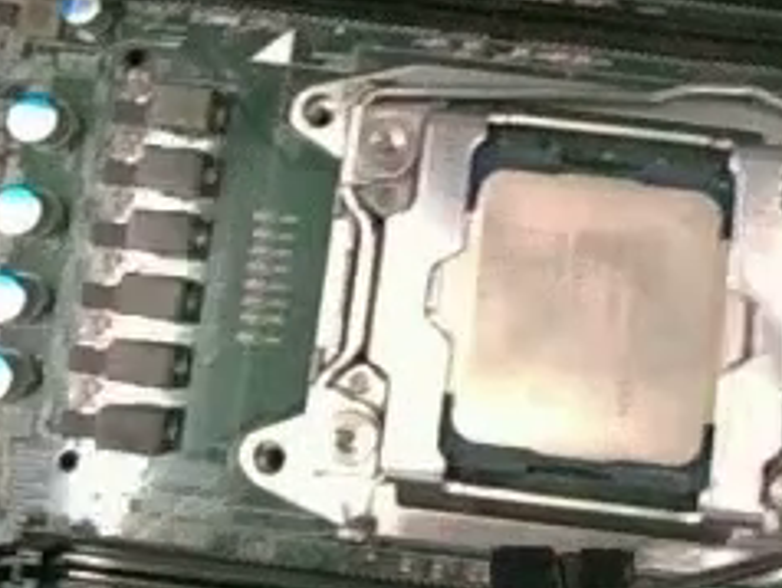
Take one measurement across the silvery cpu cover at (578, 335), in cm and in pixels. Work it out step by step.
Actual size ≈ 6.9 cm
Edges: (565, 528), (595, 89)
Apparent size = sqrt((595 - 565)^2 + (528 - 89)^2) = 440 px
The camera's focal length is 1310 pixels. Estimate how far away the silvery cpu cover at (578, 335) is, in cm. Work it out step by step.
Distance from the camera = focal length * actual size / apparent size = 1310 * 6.9 / 440 = 20.5 cm
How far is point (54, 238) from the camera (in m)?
0.212
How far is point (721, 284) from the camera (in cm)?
20.4
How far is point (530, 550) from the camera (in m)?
0.156
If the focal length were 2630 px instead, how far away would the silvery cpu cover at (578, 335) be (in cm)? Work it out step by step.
Distance from the camera = focal length * actual size / apparent size = 2630 * 6.9 / 440 = 41.2 cm
